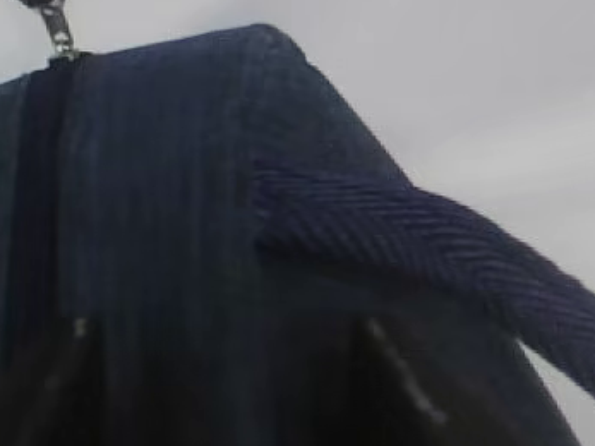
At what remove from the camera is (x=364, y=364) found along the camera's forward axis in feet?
0.330

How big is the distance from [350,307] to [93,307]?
34 mm

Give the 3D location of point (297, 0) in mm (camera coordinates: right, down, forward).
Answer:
(0, -110, 414)

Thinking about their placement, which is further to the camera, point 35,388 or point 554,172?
point 554,172

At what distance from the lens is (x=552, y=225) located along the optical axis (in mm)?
315

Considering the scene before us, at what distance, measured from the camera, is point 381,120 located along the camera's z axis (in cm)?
36.3

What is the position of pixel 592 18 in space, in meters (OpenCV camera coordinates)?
(0.117, -0.082, 0.348)

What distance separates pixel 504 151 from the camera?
1.101 feet

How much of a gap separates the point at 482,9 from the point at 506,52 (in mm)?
27

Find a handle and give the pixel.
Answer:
[467,266]

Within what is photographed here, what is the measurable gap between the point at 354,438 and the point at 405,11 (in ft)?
1.022

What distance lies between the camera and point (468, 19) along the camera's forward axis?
37.0cm

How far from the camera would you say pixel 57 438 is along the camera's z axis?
8.3cm

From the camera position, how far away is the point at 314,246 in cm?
11.5

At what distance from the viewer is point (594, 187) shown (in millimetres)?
316

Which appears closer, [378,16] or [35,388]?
[35,388]

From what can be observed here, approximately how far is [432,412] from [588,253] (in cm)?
23.1
